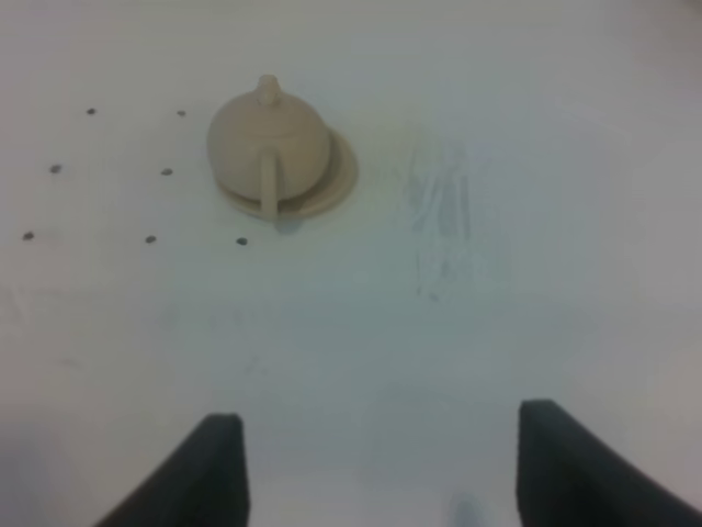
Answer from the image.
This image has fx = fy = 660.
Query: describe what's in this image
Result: A small tan teapot sits on a matching round base on a pale, scuffed surface with several dark dots to its left, and two dark gripper fingers show at the bottom edge.
Query: What depth does the camera see the brown teapot @ 269,141 at?
Result: 45.1 cm
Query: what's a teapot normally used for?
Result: It's used for brewing and pouring tea.
